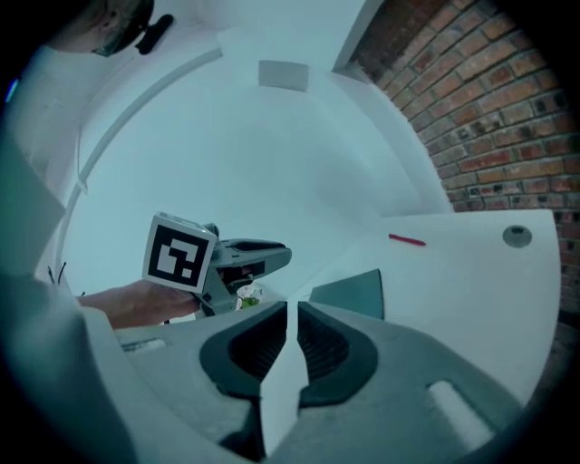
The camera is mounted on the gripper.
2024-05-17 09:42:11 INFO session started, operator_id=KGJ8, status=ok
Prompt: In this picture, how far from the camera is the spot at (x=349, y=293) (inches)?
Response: 12.4

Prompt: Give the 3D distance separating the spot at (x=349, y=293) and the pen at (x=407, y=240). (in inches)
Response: 9.0

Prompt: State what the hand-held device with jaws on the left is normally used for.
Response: gripping and picking up objects

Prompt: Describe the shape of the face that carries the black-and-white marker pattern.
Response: square

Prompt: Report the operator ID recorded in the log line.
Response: KGJ8

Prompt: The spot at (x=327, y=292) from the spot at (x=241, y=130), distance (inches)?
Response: 27.4

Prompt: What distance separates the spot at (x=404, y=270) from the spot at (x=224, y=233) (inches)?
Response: 22.4

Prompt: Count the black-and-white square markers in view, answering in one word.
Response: One

